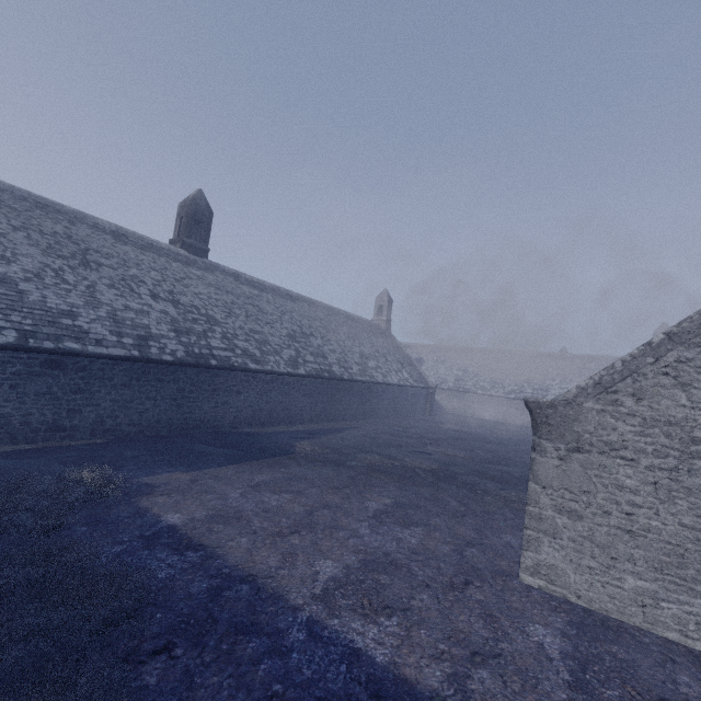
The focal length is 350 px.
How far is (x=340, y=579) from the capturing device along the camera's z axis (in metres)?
5.68

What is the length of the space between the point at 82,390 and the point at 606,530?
14.2 meters

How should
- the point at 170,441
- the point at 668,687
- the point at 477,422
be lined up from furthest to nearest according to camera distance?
1. the point at 477,422
2. the point at 170,441
3. the point at 668,687

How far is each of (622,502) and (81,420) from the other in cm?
1440

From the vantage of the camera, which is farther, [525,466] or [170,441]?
[525,466]

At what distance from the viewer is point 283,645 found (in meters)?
4.21

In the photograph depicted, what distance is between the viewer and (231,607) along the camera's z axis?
474cm

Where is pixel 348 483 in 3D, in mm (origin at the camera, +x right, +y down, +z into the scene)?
(-50, 4043, 10648)

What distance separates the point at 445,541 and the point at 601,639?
296 centimetres

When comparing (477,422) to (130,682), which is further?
(477,422)

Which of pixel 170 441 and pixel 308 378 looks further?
pixel 308 378

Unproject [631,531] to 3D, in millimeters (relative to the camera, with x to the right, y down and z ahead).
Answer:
(4521, 2917, 5641)

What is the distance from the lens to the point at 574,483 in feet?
20.0

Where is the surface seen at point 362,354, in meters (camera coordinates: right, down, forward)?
(0.94, 0.31, 28.55)

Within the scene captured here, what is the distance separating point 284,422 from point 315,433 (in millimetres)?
2072

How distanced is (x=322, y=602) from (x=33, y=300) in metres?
12.7

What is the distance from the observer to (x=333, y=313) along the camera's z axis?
31.2m

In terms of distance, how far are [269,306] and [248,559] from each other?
1912 cm

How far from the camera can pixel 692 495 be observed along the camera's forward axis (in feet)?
17.5

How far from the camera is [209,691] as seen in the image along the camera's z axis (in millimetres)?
3518

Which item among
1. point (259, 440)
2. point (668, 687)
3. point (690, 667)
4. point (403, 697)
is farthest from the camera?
point (259, 440)

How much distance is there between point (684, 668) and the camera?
4707mm

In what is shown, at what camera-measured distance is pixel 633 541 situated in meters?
5.61
